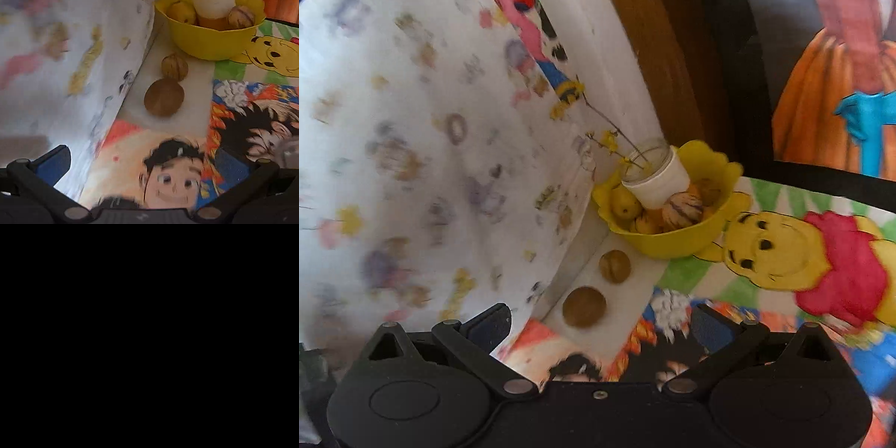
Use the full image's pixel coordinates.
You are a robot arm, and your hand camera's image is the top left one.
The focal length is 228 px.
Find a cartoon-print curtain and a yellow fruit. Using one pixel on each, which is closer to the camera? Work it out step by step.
Cartoon-print curtain: at (18, 2), depth: about 10.8 cm
Yellow fruit: at (181, 11), depth: about 38.9 cm
Comparison: 10.8 < 38.9
Closer: cartoon-print curtain
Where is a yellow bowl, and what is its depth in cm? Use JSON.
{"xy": [214, 39], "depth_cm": 35.6}
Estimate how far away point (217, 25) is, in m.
0.378
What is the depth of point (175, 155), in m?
0.302
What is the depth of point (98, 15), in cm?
19.3
